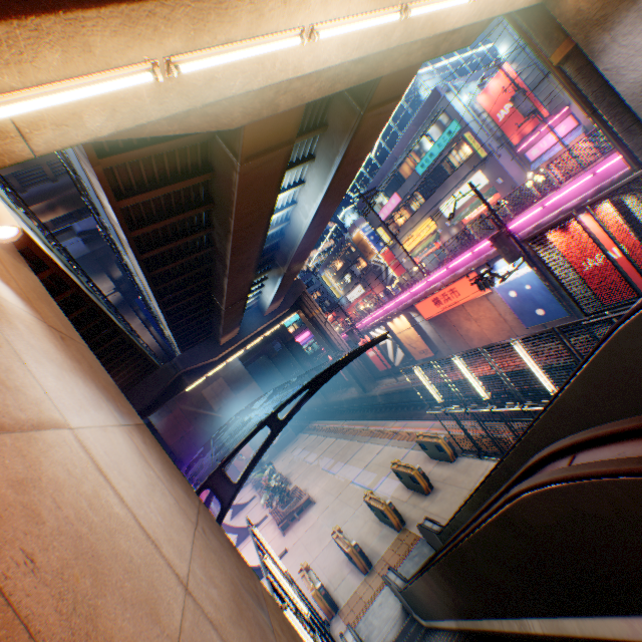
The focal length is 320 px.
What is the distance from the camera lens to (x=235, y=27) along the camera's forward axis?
4332 mm

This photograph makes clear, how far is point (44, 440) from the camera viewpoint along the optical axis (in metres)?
1.97

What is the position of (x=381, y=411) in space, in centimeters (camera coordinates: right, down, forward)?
(604, 904, 3197)

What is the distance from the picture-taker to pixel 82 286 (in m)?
12.8

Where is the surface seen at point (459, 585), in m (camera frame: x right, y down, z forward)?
(1.90, 3.61, 4.38)

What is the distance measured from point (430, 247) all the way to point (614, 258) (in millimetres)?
26747

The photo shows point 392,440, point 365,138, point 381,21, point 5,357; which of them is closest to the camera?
point 5,357

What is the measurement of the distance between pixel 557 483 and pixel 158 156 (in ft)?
38.0

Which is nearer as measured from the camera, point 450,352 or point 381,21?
point 381,21

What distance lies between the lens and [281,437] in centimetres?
4069

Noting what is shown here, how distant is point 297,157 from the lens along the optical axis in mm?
14641

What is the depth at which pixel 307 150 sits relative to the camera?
14.5 m

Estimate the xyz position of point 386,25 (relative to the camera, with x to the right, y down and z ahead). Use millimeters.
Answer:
(1278, -5748, 6246)

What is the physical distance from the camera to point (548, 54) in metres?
10.8

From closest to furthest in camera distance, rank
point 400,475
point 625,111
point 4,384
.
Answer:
1. point 4,384
2. point 625,111
3. point 400,475

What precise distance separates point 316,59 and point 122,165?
21.4 ft

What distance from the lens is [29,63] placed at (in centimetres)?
326

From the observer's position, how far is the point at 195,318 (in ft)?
81.8

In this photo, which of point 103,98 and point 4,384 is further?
point 103,98

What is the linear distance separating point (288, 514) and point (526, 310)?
19.2 metres

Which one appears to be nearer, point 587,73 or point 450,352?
point 587,73

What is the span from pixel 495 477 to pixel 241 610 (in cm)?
479

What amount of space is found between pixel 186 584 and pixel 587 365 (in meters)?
4.22
